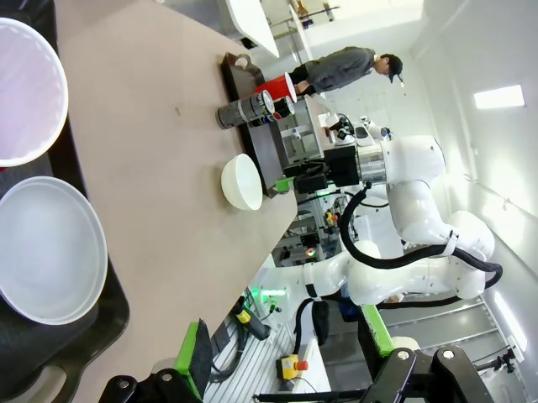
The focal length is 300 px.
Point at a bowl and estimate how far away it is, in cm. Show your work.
Location: (239, 178)
Opposite edges: (233, 158), (250, 210)
Apparent size = √((250 - 233)² + (210 - 158)²) = 55 px
Physical size ≈ 10.5 cm
Depth = focal length × physical size / apparent size = 300 × 10.5 / 55 = 57.3 cm
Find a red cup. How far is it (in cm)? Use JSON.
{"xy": [282, 88], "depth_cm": 80.8}
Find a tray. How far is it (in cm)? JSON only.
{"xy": [32, 346], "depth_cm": 19.8}
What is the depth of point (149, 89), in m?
0.448
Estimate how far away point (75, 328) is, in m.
0.253
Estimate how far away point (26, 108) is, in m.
0.168
